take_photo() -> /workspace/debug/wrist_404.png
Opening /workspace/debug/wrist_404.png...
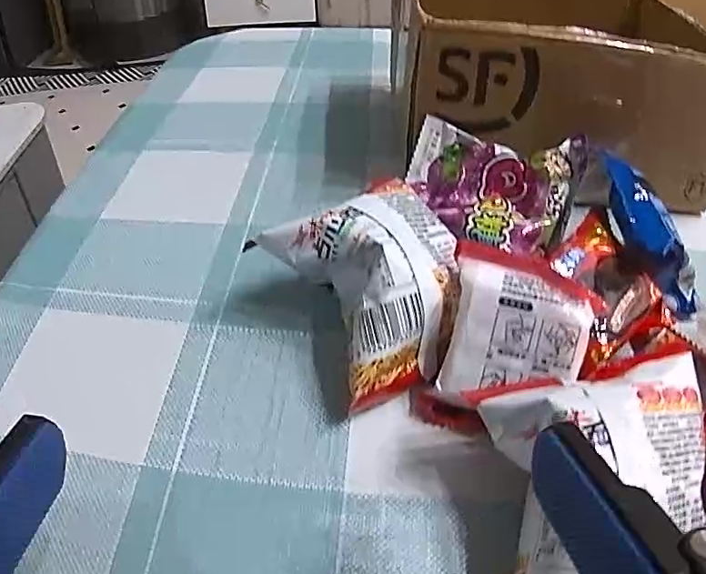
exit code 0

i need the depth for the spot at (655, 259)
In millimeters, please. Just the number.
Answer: 261
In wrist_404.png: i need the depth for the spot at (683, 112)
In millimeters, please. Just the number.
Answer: 312
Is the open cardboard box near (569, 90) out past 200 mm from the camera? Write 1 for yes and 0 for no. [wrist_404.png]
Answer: 1
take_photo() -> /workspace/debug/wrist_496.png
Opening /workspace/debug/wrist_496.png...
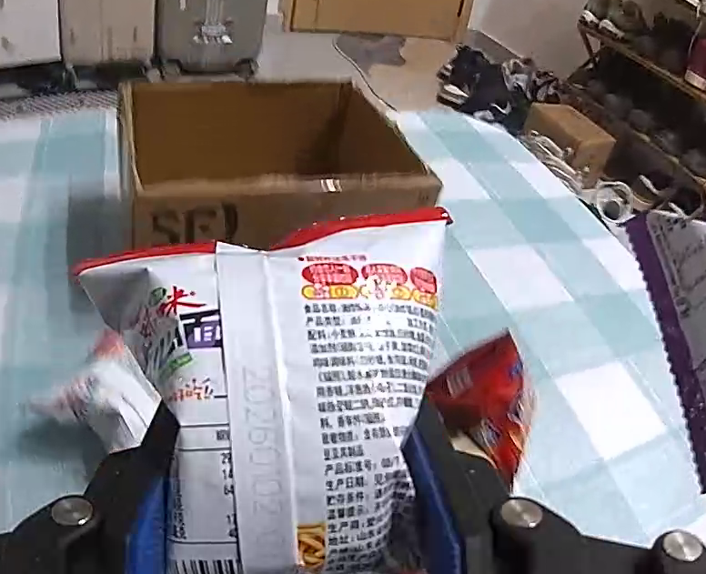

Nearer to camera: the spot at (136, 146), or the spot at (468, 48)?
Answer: spot at (136, 146)
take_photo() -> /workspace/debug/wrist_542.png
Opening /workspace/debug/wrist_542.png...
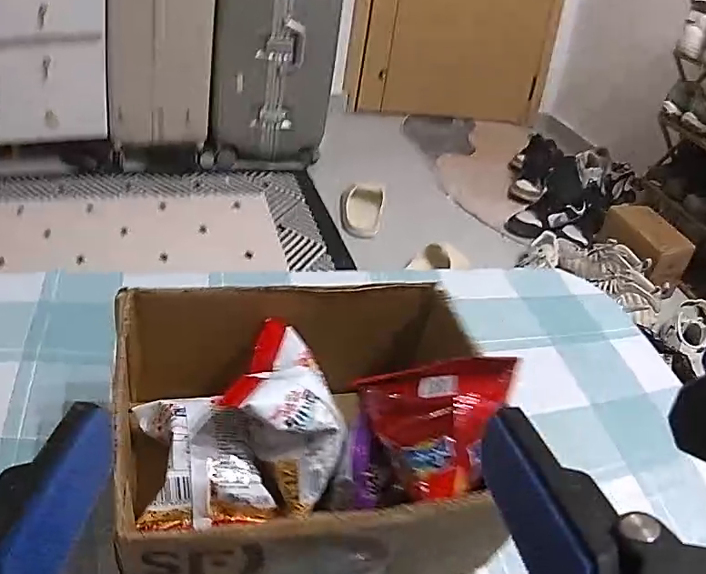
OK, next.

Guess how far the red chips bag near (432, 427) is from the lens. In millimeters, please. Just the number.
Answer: 318
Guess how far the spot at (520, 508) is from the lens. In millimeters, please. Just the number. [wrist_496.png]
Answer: 78
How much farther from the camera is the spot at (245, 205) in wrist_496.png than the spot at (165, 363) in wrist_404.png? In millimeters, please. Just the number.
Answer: 131
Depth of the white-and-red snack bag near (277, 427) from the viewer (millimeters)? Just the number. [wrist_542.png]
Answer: 318
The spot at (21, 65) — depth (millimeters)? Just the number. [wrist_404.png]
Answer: 1893
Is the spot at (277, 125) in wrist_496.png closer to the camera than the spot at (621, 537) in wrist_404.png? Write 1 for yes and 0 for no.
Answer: 0
